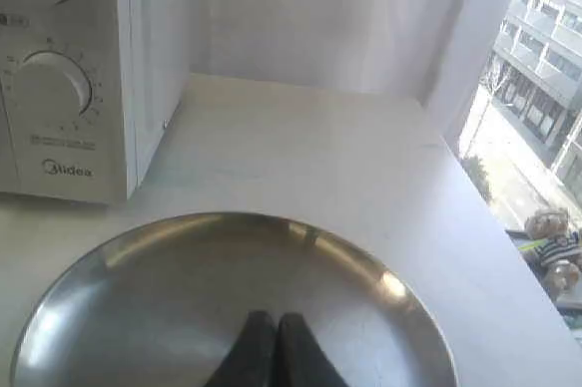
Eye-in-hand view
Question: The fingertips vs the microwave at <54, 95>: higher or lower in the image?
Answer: Lower.

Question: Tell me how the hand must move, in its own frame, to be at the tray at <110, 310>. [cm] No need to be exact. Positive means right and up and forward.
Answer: -11, -10, +18

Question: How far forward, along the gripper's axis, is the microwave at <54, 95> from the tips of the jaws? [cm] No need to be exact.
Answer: 24

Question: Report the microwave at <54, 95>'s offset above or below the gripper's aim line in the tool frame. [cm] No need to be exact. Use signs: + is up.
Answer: +3

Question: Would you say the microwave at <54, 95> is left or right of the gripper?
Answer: left

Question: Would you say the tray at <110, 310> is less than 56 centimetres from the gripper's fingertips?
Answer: Yep.

